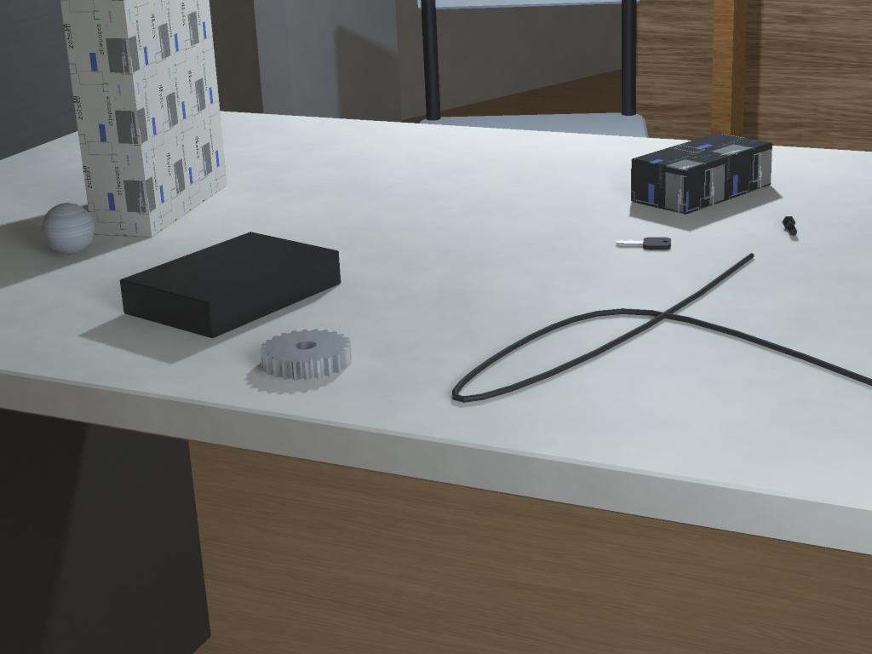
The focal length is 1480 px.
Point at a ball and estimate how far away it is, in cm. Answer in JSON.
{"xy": [68, 228], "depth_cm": 121.7}
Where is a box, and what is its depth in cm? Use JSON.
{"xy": [230, 283], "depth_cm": 106.9}
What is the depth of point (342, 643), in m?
2.02
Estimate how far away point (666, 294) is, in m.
1.09
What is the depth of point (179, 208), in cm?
132.4
